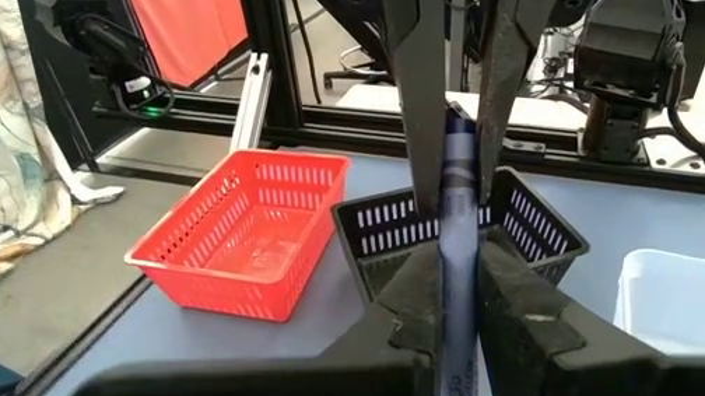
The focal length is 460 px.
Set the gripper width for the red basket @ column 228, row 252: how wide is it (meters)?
around 0.120 m
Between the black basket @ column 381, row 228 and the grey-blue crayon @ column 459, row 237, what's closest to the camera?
the grey-blue crayon
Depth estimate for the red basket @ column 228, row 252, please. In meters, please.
around 0.389 m
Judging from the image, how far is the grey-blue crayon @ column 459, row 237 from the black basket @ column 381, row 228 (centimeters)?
around 26.6 cm
